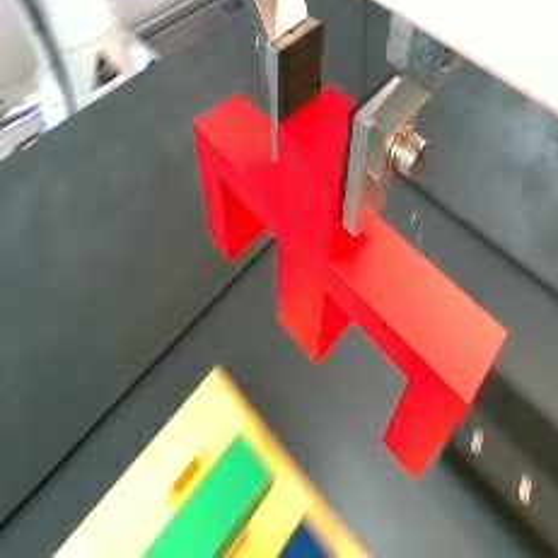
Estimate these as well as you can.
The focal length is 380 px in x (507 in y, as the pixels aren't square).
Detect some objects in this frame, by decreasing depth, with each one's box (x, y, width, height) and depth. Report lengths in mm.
1. yellow board: [56, 367, 311, 191]; 308 mm
2. green block: [145, 435, 126, 123]; 281 mm

